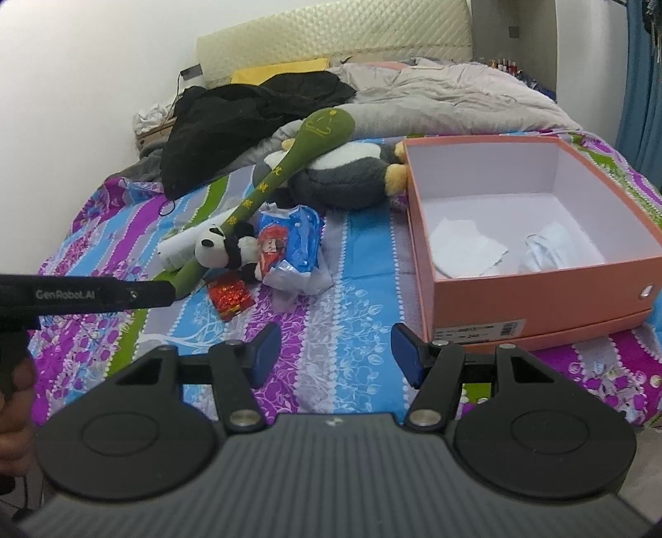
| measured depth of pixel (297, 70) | 64 inches |
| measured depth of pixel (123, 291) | 6 inches |
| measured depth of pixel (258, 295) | 17 inches |
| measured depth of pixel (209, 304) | 17 inches |
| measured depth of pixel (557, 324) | 10 inches |
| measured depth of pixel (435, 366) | 3 inches |
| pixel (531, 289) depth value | 9 inches |
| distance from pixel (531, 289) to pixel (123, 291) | 12 inches |
